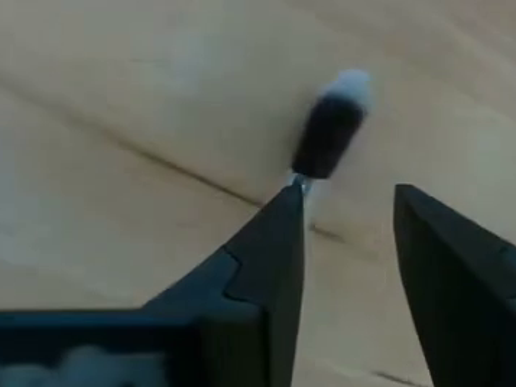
Does the hand have to go higher or lower in its camera image to point at the dark brush?
=> Move up in the image.
Sideways, where's the dark brush compared to the fingertips? I need it in centimetres.
=> 0.6cm to the left.
Along the gripper's pointing direction, would the dark brush lie beyond a 3.3cm advance? (yes/no)
=> no
